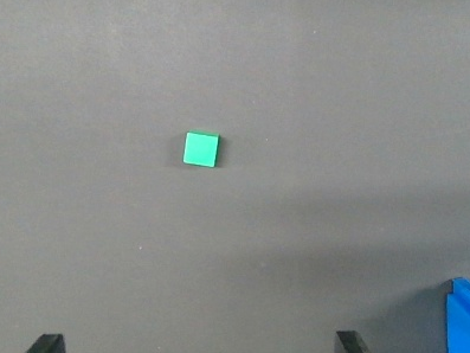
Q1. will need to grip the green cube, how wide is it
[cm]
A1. 3.8 cm

